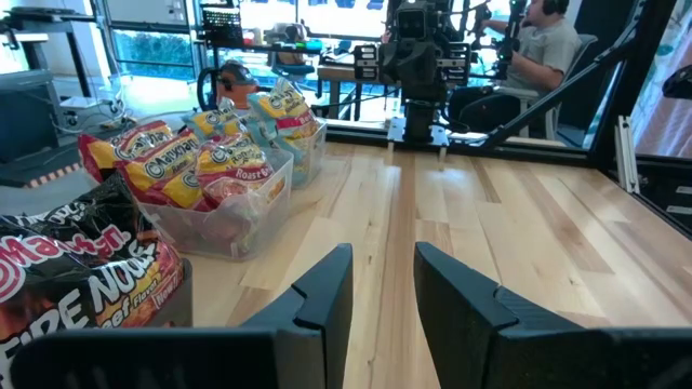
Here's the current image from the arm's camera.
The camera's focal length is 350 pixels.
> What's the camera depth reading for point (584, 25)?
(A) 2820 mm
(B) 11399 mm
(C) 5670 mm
A
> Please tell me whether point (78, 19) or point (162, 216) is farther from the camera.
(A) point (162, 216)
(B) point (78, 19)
B
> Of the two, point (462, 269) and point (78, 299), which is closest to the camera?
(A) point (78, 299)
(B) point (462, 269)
B
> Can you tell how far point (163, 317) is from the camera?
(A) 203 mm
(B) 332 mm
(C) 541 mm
A
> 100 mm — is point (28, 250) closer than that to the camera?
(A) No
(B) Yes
A
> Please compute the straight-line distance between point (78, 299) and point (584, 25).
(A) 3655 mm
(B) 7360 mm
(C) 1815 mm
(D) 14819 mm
A
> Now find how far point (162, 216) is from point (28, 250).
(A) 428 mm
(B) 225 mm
B
